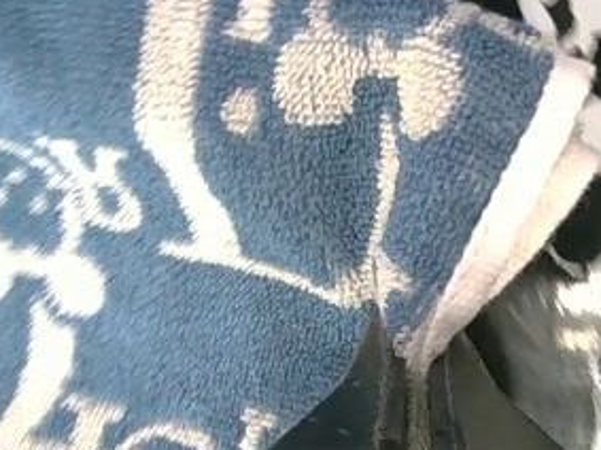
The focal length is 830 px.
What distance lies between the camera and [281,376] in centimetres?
15.3

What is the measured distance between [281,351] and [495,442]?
0.226ft

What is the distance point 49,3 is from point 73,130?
22 mm

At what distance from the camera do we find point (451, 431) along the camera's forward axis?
9.2 centimetres

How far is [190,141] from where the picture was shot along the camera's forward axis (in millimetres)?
144

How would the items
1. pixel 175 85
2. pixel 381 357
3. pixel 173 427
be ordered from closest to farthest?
pixel 381 357 → pixel 175 85 → pixel 173 427

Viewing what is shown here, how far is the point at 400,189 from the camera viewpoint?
0.132 meters

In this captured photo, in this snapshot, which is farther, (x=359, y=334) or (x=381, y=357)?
(x=359, y=334)

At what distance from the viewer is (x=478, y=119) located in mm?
125

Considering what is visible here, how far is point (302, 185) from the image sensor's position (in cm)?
14.0

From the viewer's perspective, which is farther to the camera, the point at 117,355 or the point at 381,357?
the point at 117,355

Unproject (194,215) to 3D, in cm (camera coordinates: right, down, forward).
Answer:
(-1.8, -0.2, 15.0)

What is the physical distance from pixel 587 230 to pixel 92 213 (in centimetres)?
9.3

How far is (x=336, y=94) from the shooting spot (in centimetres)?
13.4

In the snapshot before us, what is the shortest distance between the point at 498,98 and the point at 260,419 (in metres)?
0.074

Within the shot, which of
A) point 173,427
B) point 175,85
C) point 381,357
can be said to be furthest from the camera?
point 173,427

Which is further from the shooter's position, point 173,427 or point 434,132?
point 173,427

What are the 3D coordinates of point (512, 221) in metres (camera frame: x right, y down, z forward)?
(0.033, -0.001, 0.126)

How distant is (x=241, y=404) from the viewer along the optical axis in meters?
0.157

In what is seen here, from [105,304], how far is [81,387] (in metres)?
0.018

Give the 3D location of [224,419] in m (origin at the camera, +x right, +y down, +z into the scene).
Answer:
(-0.014, 0.036, 0.159)

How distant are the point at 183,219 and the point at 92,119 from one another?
23 millimetres

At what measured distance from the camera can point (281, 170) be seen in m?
0.141
